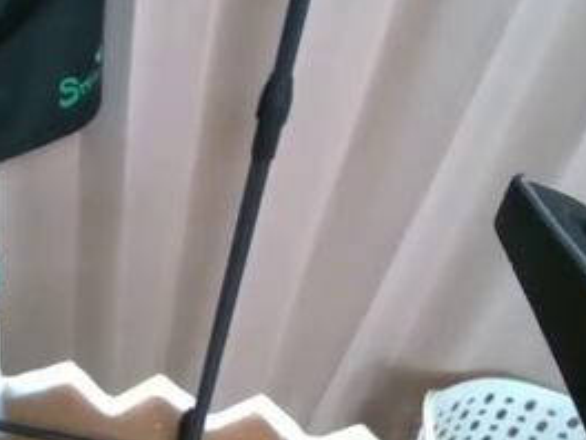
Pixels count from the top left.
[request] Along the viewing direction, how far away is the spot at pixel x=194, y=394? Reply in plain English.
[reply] 54.2 inches from the camera.
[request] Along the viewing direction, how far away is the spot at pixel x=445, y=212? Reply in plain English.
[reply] 42.3 inches from the camera.
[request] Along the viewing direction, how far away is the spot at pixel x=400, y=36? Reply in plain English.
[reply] 38.1 inches from the camera.
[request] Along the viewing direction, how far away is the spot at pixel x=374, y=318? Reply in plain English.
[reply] 47.3 inches from the camera.
